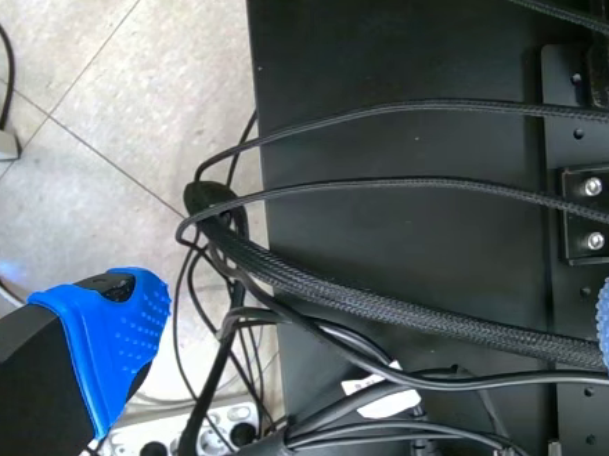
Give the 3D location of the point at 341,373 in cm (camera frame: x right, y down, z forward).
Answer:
(2.1, 8.4, 30.6)

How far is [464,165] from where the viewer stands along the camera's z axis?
0.309 metres

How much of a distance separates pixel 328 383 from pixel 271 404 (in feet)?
1.659

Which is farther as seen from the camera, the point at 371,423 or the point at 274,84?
the point at 274,84

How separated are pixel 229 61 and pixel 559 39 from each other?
0.559 meters

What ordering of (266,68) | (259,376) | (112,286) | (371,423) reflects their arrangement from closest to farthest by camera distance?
(112,286)
(371,423)
(266,68)
(259,376)

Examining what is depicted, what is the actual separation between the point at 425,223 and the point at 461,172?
3.6 centimetres

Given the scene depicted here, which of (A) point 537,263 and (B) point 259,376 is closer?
(A) point 537,263

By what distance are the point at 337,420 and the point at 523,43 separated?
23.8cm

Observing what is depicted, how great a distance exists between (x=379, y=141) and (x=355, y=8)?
73mm

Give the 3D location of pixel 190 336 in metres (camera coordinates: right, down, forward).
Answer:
(-0.164, 0.157, 0.787)

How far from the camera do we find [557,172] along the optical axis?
0.303m

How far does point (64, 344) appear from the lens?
85 millimetres

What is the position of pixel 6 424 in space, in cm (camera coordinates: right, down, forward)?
(-4.0, 2.6, 7.3)

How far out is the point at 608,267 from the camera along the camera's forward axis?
30.1 cm

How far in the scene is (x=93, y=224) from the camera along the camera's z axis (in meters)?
0.786

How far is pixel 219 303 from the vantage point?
77.6cm

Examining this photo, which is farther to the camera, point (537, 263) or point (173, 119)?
point (173, 119)

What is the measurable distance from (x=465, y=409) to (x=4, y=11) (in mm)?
789

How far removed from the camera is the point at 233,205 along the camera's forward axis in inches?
11.89

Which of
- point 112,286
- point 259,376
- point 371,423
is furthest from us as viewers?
point 259,376

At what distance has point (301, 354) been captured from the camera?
305 mm

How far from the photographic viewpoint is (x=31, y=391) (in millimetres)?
77
